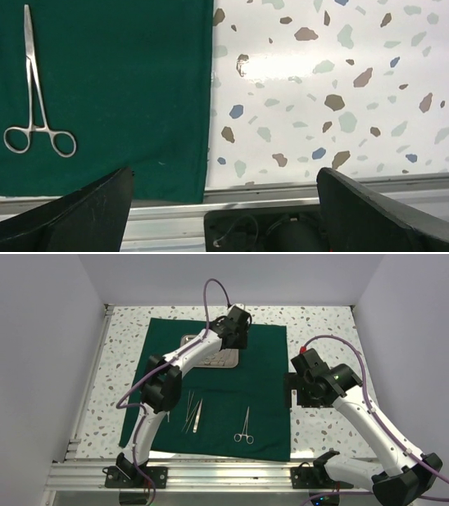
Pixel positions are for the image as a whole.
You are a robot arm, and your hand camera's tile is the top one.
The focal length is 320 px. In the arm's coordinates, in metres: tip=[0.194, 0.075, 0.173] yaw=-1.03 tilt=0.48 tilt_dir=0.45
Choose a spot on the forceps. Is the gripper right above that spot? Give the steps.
Forceps: pixel (31, 46)
Going straight down, the gripper lands at: (219, 87)
Gap right in the picture ≈ -0.162 m
Gap up in the picture ≈ 0.040 m
Picture right, in the arm's axes = (cos(yaw), sin(yaw)) = (cos(-1.03), sin(-1.03)) = (0.515, -0.857)
Picture up, in the arm's axes = (-sin(yaw), cos(yaw)) = (0.857, 0.515)
Move = gap right × picture right + gap up × picture up = -0.162 × (0.515, -0.857) + 0.040 × (0.857, 0.515) = (-0.049, 0.159) m
Goal = tip + move = (0.194, 0.075) + (-0.049, 0.159) = (0.145, 0.234) m
Length of the move = √((-0.049)² + 0.159²) = 0.166 m
Lined up (within 0.02 m)? 0.166 ≥ 0.02, so no
